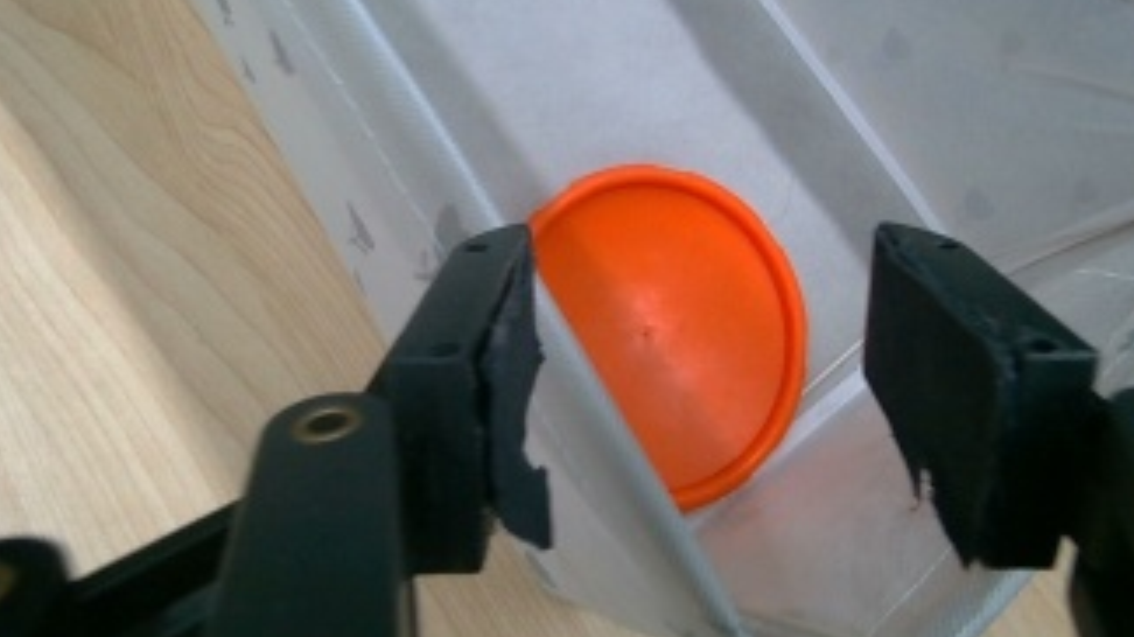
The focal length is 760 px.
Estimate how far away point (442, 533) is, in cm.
7.4
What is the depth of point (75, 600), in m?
0.057
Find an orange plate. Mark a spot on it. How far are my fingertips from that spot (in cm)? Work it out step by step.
Where the fingertips would meet: pixel (699, 271), depth ≈ 11.2 cm
Orange plate: pixel (663, 267), depth ≈ 35.7 cm
Forward = object depth - fingertip depth = 35.7 - 11.2 = 24.5 cm
Right of the fingertips ≈ 0.2 cm
Down from the fingertips ≈ 1.3 cm
Total distance = sqrt(forward^2 + right^2 + down^2) = sqrt(24.5^2 + 0.2^2 + 1.3^2) = 24.5 cm
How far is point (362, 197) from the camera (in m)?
0.214
